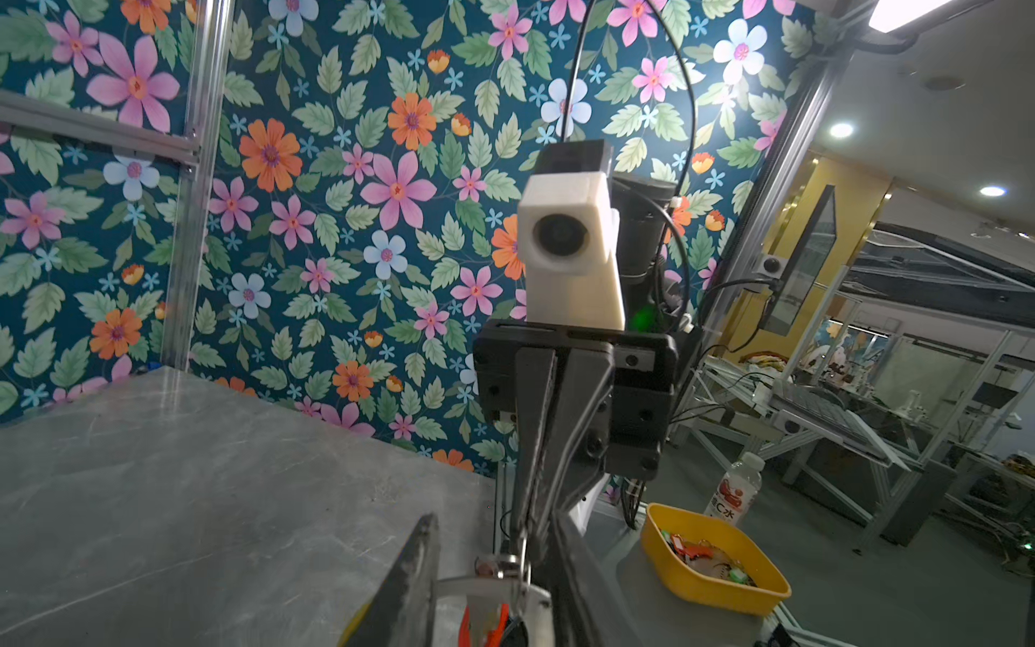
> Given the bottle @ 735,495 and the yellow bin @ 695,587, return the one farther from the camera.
the bottle
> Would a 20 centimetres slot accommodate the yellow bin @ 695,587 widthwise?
nope
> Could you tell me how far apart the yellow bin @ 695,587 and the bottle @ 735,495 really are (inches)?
10.8 inches
